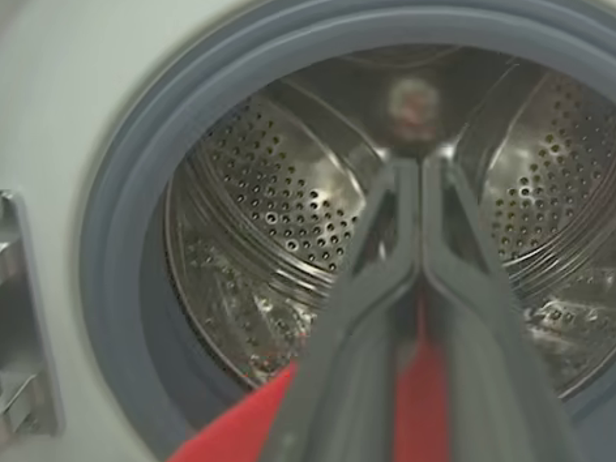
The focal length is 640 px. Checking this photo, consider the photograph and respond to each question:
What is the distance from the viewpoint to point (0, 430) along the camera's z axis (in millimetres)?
356

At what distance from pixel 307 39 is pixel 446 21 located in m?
0.059

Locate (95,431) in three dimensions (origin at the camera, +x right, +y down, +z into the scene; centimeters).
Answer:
(-11.2, 10.7, 39.2)

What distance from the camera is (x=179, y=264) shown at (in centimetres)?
43.0

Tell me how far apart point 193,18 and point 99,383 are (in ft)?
0.670

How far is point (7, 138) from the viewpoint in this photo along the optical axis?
315 millimetres

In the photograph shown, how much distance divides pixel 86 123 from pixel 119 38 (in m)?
0.044

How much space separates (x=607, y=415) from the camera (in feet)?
1.247

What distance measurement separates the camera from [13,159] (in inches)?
12.59

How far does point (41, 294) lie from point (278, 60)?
174 mm

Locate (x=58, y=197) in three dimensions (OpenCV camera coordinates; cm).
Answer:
(-11.5, -1.7, 32.6)

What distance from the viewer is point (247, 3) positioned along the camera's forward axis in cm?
26.7

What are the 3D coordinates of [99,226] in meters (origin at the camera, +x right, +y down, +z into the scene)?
(-0.096, -0.004, 0.327)

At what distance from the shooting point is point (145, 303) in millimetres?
361

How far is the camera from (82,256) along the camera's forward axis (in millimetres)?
336

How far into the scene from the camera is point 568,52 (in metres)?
0.247
